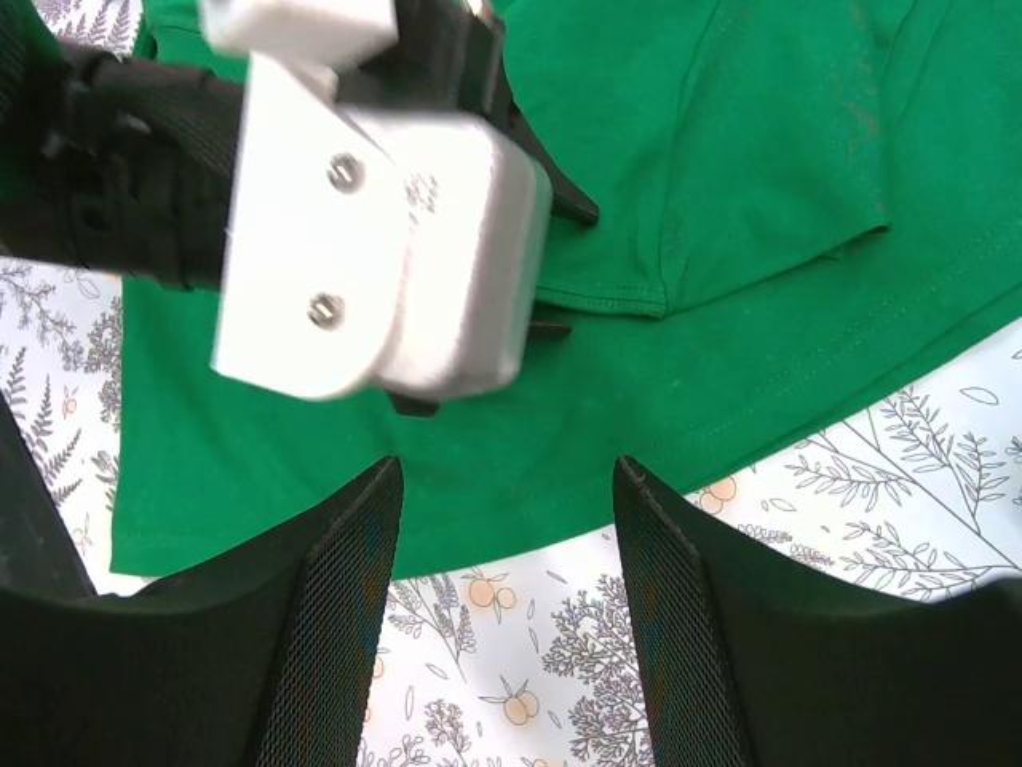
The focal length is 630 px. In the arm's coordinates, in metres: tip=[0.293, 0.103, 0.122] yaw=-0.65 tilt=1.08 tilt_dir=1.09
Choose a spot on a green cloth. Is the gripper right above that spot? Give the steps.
Green cloth: pixel (746, 139)
Going straight down, the gripper lands at: (590, 484)
Offset right in the image ≈ 0.066 m
Offset up in the image ≈ 0.130 m
Image right, in the arm's axes = (cos(yaw), sin(yaw)) = (cos(-0.65), sin(-0.65)) = (0.796, -0.605)
Image up, in the arm's axes = (-sin(yaw), cos(yaw)) = (0.605, 0.796)
Move = offset right * image right + offset up * image up = 0.066 * (0.796, -0.605) + 0.130 * (0.605, 0.796) = (0.131, 0.064) m
Target = tip + move = (0.293, 0.103) + (0.131, 0.064) = (0.424, 0.167) m
Distance to move = sqrt(0.131^2 + 0.064^2) = 0.146 m
Lined up (within 0.02 m)? 0.146 >= 0.02, so no
